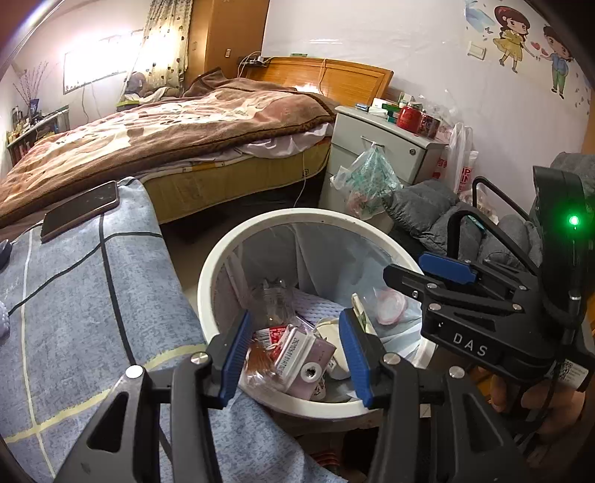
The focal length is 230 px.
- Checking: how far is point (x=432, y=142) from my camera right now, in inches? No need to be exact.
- It's about 23 in away.
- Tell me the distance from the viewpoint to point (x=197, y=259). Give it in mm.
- Somewhere near 832 mm.
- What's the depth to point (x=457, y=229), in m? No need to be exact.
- Maybe 0.32 m.
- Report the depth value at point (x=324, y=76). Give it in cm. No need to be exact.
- Looks like 108 cm.
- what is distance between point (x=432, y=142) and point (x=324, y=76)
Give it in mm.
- About 922 mm apart.
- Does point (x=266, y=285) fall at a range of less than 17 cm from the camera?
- No.
